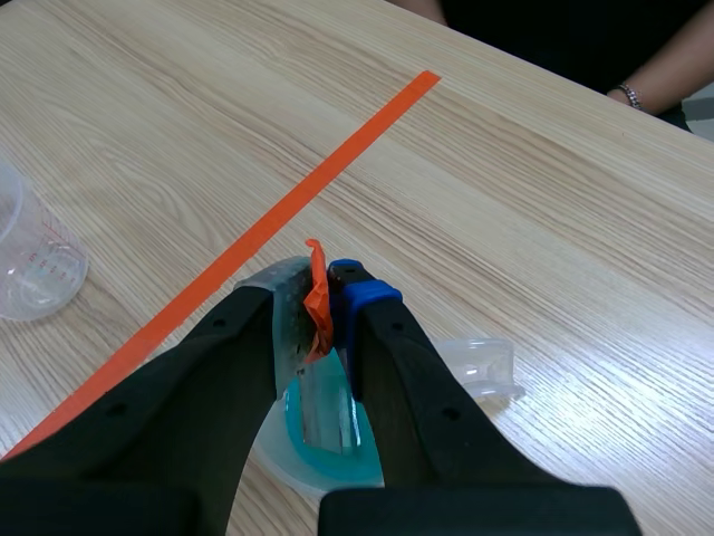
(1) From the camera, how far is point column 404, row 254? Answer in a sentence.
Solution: The depth of point column 404, row 254 is 32.9 centimeters.
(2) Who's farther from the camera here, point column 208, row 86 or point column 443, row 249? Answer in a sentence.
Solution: Of point column 208, row 86 and point column 443, row 249, the more distant from the viewpoint is point column 208, row 86.
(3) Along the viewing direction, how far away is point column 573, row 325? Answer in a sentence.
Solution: Seen from the camera, point column 573, row 325 lies at a depth of 29.4 centimeters.
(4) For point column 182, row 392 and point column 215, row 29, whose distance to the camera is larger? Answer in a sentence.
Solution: Between point column 182, row 392 and point column 215, row 29, the greater distance from the camera belongs to point column 215, row 29.
